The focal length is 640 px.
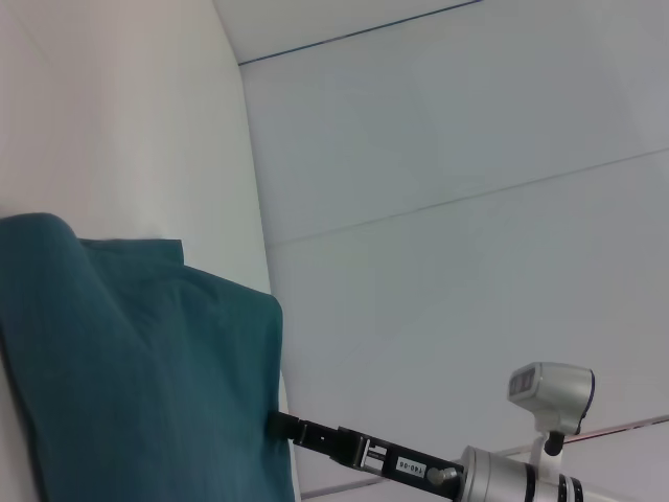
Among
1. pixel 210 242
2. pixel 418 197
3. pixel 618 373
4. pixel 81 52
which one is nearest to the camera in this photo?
pixel 81 52

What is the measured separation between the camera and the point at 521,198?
0.935m

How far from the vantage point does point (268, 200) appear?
1.039 metres

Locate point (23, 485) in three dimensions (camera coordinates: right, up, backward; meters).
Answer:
(-0.125, -0.095, -0.264)

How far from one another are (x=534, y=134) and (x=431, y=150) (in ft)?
0.509

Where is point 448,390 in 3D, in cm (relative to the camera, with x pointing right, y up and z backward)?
(16.1, -17.9, -84.6)

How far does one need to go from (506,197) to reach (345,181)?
9.85 inches

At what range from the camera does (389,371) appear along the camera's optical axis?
87.5 cm

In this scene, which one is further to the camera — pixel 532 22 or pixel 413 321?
pixel 532 22

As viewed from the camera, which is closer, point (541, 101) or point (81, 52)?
point (81, 52)

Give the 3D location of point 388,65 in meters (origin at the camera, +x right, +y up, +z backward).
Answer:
(0.104, 0.326, -1.095)

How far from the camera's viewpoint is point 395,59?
3.598 ft

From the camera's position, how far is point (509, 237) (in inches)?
36.00

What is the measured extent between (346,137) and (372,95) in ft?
0.293

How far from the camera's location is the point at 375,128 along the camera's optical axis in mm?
1049

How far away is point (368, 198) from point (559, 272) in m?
0.303

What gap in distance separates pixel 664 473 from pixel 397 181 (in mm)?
529

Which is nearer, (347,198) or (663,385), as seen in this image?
(663,385)

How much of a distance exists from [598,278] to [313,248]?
40.7 cm

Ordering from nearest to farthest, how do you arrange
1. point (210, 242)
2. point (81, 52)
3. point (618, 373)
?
point (81, 52) < point (210, 242) < point (618, 373)

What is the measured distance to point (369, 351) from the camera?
2.929ft

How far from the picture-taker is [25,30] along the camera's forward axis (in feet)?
1.197

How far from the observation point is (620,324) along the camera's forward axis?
32.57 inches
